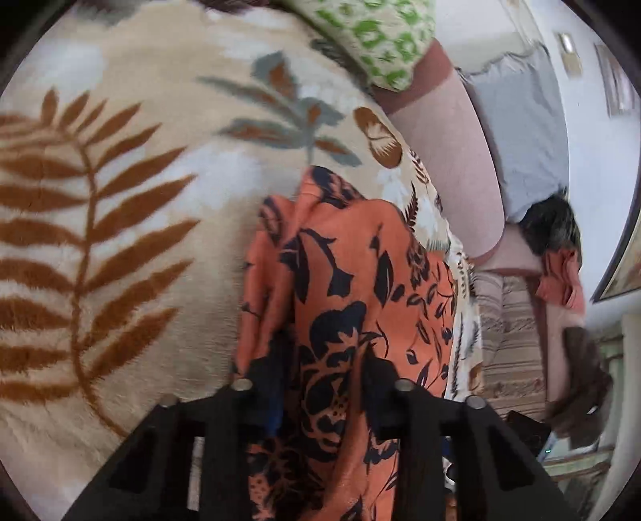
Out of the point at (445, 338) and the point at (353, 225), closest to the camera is the point at (353, 225).
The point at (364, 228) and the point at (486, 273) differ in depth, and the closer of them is the point at (364, 228).
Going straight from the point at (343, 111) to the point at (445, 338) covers 28.0 cm.
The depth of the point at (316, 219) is 11.0 cm.
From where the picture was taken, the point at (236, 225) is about 12.4 cm away.
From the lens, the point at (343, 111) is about 24.7 cm away.
